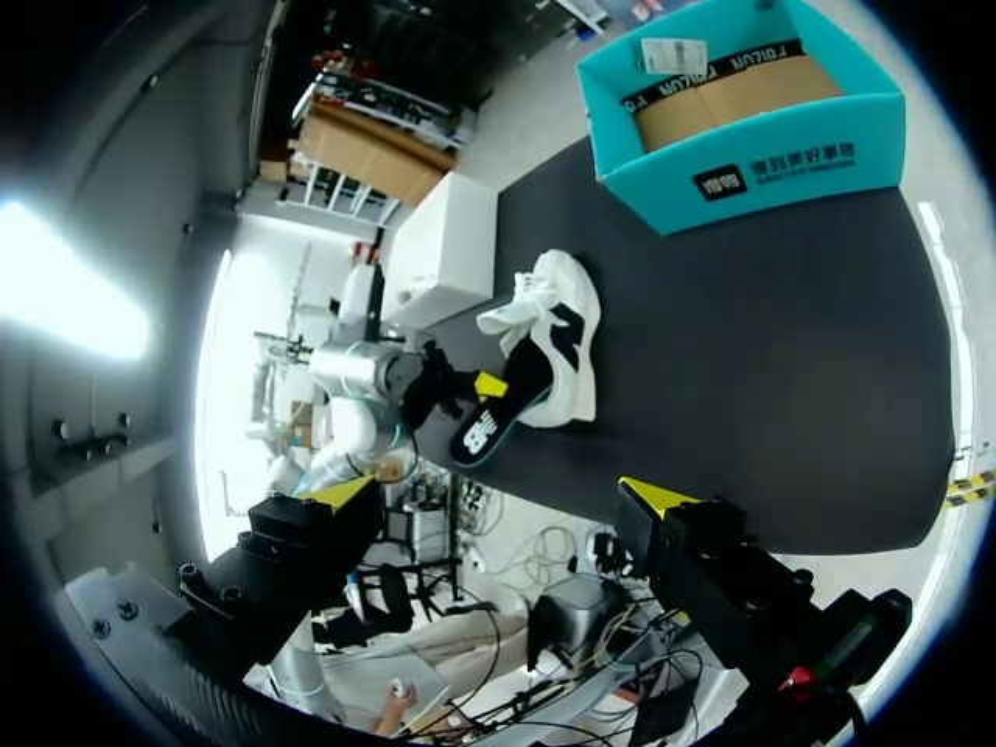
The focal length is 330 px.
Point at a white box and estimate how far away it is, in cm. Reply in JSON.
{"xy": [441, 257], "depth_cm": 64.6}
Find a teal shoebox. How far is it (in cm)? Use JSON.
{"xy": [676, 148], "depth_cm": 23.7}
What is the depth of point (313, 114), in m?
2.161
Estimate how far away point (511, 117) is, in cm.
234.5
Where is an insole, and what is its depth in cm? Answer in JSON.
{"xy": [526, 374], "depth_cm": 46.5}
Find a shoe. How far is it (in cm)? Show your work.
Pixel: (554, 310)
Edges: (522, 274), (585, 419)
Size in the image = √((585 - 522)² + (419 - 274)²) = 158 px
Physical size ≈ 24.5 cm
Depth = focal length × physical size / size in the image = 330 × 24.5 / 158 = 51.2 cm
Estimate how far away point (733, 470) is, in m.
0.296
